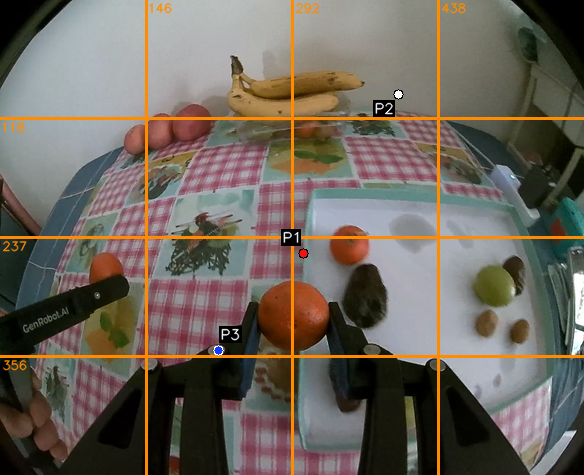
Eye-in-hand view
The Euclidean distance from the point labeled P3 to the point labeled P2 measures 51.0 centimeters.
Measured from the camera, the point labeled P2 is 33.9 centimeters away.
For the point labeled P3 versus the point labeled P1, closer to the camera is the point labeled P3.
